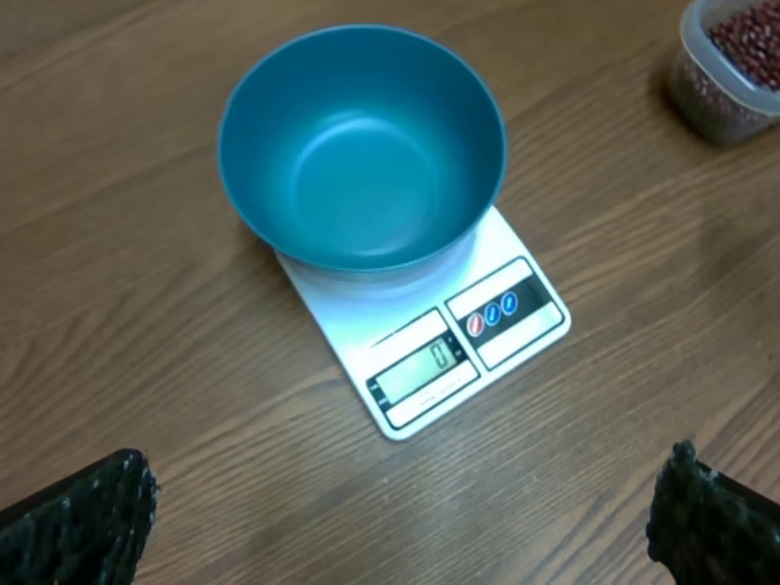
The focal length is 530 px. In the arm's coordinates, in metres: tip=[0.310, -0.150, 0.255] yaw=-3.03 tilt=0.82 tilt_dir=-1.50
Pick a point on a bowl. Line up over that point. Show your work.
Bowl: at (361, 155)
Where the gripper would land: (391, 490)
Offset right in the image: about -0.026 m
Offset up in the image: about 0.221 m
Image right, in the arm's axes = (cos(yaw), sin(yaw)) = (cos(-3.03), sin(-3.03)) = (-0.994, -0.111)
Image up, in the arm's axes = (-sin(yaw), cos(yaw)) = (0.111, -0.994)
Move = offset right * image right + offset up * image up = -0.026 * (-0.994, -0.111) + 0.221 * (0.111, -0.994) = (0.050, -0.217) m
New position = tip + move = (0.310, -0.150) + (0.050, -0.217) = (0.360, -0.367) m
Length of the move = sqrt(0.050^2 + (-0.217)^2) = 0.223 m
Lined up before moving (within 0.02 m)? 0.223 >= 0.02, so no
